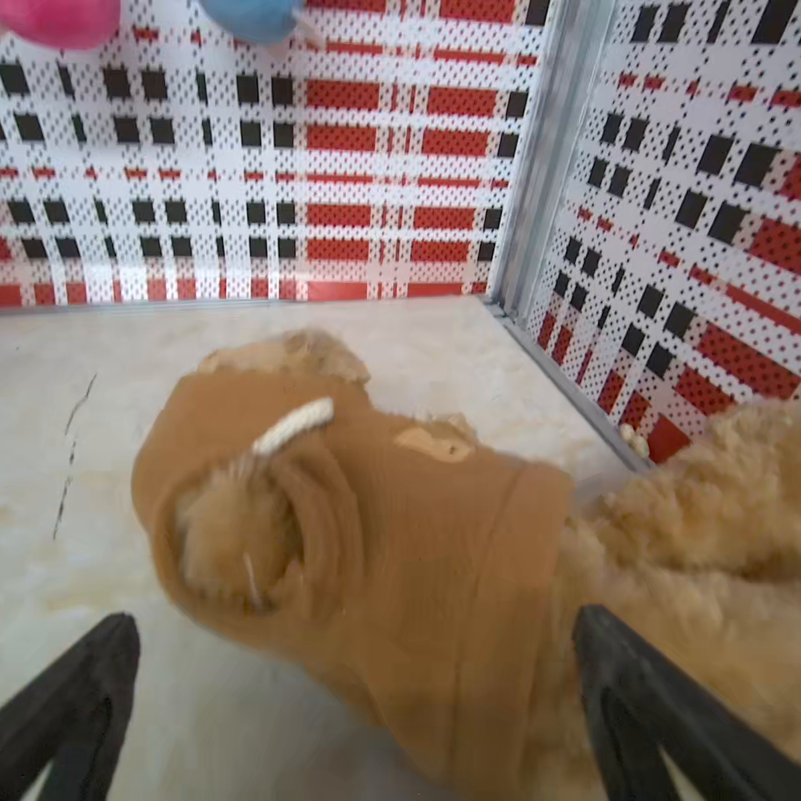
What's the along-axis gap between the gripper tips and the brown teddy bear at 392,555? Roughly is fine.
3 cm
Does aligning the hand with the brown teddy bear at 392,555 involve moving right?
yes
